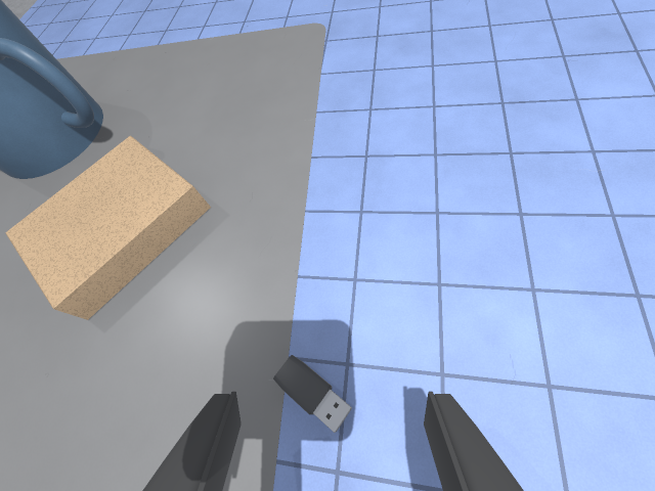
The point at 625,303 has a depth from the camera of 14.6 centimeters.
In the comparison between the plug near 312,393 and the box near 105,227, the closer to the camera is the plug.
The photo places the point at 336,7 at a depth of 29.6 centimeters.
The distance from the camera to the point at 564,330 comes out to 14.5 centimeters.
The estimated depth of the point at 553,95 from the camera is 20.8 centimeters.
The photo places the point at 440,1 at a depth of 27.4 centimeters.
